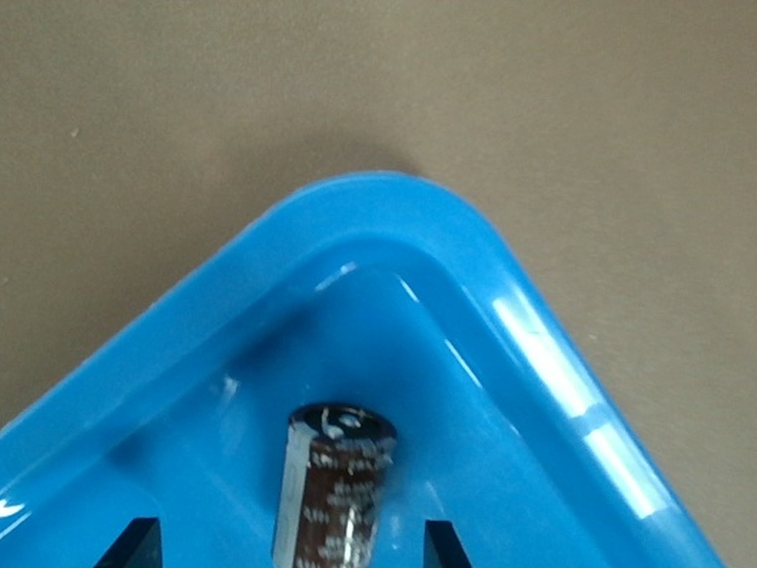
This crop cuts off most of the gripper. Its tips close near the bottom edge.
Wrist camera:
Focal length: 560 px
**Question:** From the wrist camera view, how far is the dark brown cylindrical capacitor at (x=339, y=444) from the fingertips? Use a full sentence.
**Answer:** The dark brown cylindrical capacitor at (x=339, y=444) is located 1.8 inches from the end effector's fingertips.

